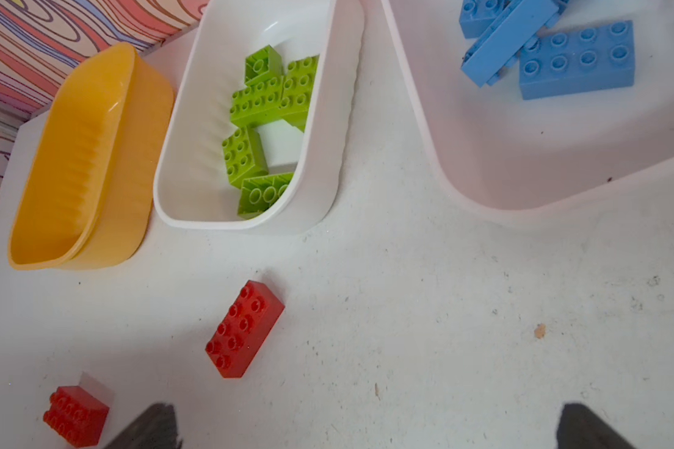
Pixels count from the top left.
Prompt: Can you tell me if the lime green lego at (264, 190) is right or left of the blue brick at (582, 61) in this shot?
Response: left

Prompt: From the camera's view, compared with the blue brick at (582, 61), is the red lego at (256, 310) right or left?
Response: left

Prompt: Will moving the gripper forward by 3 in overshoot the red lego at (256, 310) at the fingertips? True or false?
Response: false

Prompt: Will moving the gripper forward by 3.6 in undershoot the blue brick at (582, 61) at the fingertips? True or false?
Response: true

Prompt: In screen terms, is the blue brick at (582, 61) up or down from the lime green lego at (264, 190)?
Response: up

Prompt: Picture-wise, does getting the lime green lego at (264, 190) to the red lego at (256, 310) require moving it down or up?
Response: down

